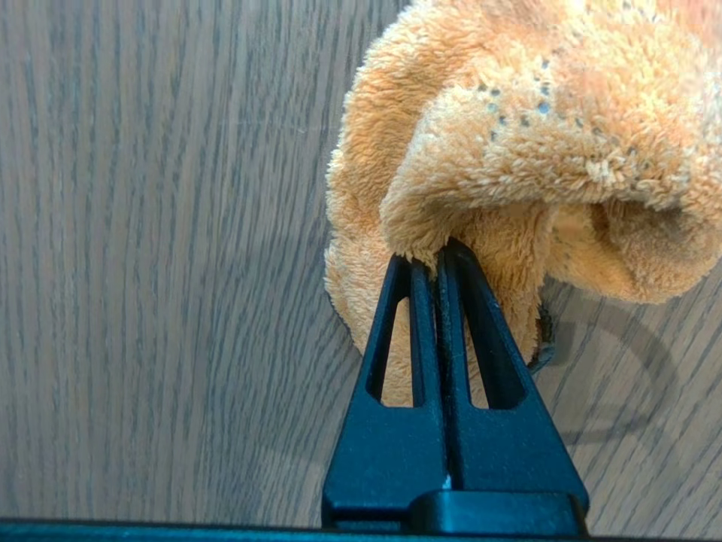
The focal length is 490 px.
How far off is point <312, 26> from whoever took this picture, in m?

Around 0.151 metres.

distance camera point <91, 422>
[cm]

Around 23.8 centimetres.

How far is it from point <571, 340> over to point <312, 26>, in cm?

Around 13.3 centimetres.

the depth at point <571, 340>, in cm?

Around 16.2 centimetres.

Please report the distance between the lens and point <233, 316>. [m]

Around 0.196 metres.

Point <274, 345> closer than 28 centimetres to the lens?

Yes.

